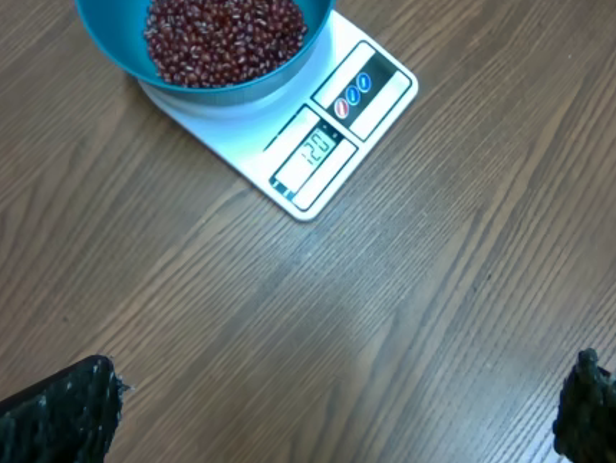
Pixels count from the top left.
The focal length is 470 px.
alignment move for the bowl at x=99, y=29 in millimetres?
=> 156 millimetres to the left and 51 millimetres up to line up with the bowl at x=99, y=29.
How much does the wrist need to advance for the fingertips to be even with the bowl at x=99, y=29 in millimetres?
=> Around 245 millimetres to go.
